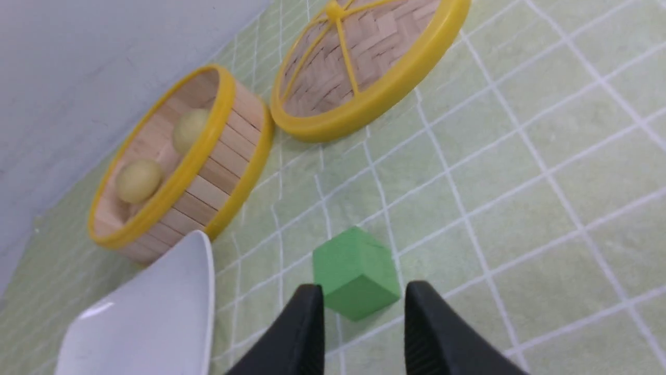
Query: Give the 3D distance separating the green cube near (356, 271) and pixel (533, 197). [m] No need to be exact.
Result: 0.10 m.
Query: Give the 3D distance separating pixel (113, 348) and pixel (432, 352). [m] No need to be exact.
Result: 0.45 m.
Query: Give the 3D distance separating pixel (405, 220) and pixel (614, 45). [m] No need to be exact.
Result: 0.15 m.
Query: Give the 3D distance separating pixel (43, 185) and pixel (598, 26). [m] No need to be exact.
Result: 1.02 m.
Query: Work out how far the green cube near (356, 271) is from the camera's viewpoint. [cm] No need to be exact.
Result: 25 cm.
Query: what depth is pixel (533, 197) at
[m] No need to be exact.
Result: 0.24 m.
